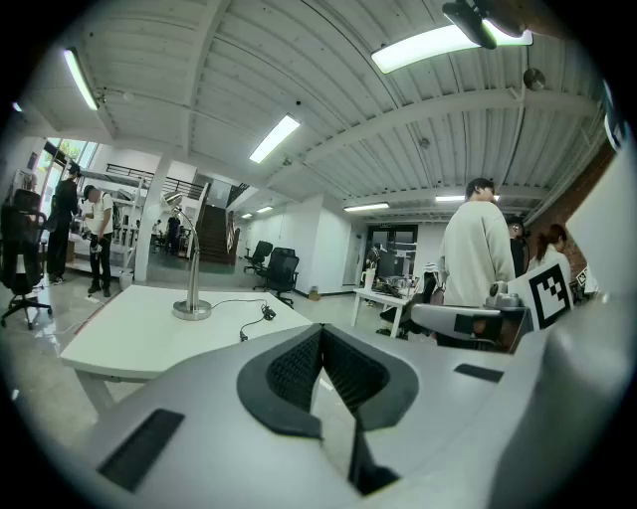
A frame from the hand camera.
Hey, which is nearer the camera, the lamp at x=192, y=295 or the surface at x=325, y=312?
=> The lamp at x=192, y=295 is nearer the lens.
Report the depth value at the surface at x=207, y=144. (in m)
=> It's about 2.162 metres away.
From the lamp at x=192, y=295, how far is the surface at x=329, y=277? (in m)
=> I get 3.875 metres.
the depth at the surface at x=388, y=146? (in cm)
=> About 188.6 centimetres from the camera.
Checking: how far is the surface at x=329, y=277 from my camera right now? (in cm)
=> 419.3 centimetres or so.
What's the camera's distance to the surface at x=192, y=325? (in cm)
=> Around 38.0 centimetres.
